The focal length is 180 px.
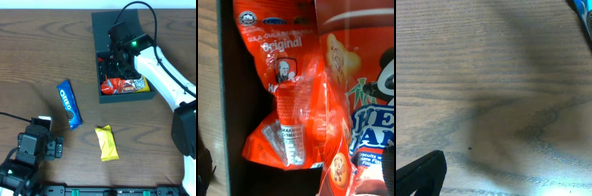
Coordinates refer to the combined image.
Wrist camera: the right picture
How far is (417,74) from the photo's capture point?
0.619 ft

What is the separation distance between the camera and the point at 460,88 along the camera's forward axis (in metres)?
0.177

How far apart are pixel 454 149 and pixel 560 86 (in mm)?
113

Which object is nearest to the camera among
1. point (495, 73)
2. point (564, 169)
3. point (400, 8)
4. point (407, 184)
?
point (407, 184)

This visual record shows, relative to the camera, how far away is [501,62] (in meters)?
0.172

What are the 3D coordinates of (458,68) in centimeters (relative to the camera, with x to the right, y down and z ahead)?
(-3.3, -2.9, 18.0)

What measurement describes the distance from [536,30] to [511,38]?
0.084 ft

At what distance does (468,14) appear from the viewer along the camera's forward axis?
18.7 cm

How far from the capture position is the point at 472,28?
0.601ft

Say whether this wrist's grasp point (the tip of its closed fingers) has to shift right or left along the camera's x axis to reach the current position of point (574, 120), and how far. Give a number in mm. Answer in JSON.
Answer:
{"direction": "right", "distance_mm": 56}

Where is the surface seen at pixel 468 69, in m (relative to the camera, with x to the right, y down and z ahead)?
(-0.024, -0.027, 0.178)

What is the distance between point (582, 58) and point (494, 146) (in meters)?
0.115

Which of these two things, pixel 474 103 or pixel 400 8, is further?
pixel 400 8

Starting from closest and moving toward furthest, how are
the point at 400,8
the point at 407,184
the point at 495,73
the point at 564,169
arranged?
the point at 407,184
the point at 564,169
the point at 495,73
the point at 400,8

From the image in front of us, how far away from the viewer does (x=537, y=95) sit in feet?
0.524

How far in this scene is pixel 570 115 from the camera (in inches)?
5.94

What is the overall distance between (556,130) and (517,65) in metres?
0.071

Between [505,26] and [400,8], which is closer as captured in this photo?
[505,26]

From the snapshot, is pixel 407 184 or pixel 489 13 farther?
pixel 489 13

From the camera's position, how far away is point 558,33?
16.3 cm

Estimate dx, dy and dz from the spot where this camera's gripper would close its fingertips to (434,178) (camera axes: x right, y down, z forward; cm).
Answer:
(-4.5, 0.7, 0.0)

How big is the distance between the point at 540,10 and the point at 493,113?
11.2 centimetres

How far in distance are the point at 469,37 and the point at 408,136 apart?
111 mm

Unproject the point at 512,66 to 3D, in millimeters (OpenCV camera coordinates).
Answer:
(18, -30, 169)

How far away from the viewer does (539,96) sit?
159 millimetres

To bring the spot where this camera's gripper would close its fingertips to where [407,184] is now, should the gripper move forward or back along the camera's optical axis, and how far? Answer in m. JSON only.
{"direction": "back", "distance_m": 0.019}

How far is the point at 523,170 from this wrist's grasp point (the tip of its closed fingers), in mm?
67
